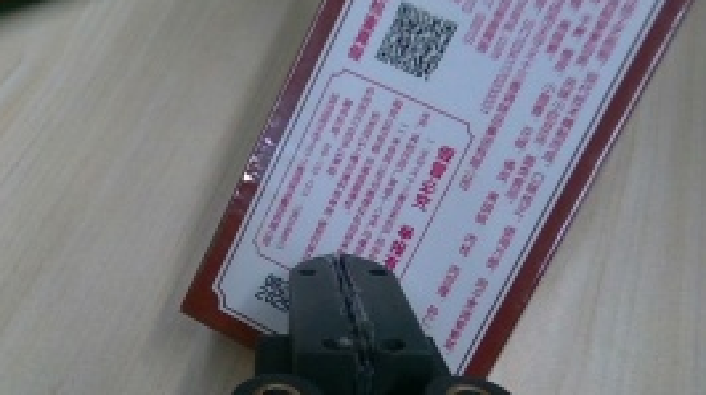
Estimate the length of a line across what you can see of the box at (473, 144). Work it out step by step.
Real span: about 6.3 cm
Edge pixels: (304, 52), (577, 201)
Apparent span = sqrt((577 - 304)^2 + (201 - 52)^2) = 311 px
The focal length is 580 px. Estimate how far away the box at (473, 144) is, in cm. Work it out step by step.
Distance from the camera = focal length * real span / apparent span = 580 * 6.3 / 311 = 11.7 cm
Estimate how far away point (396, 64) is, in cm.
11.7
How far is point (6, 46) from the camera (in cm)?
17.0
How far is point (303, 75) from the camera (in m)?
0.12
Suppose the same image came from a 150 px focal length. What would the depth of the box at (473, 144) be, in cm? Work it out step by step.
Distance from the camera = focal length * real span / apparent span = 150 * 6.3 / 311 = 3.0 cm
